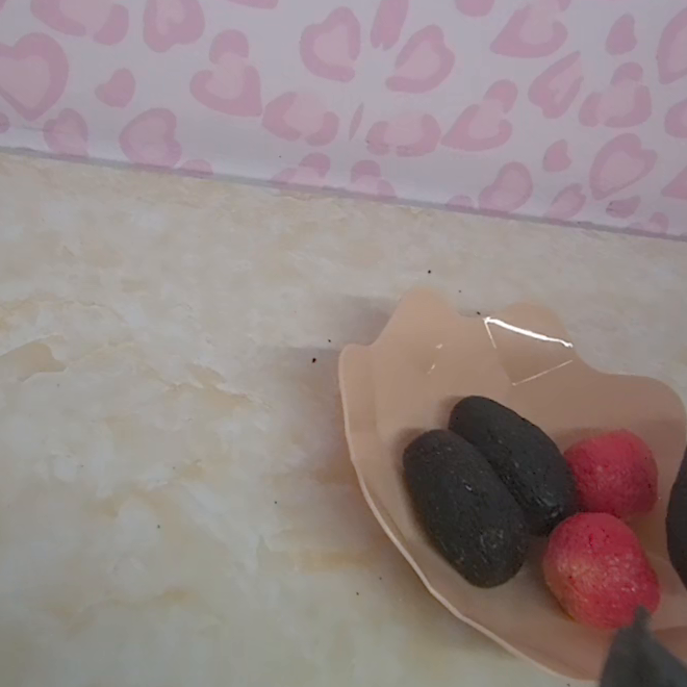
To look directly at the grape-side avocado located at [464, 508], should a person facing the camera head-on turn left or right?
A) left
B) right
A
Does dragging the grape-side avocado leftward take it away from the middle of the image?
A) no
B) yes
A
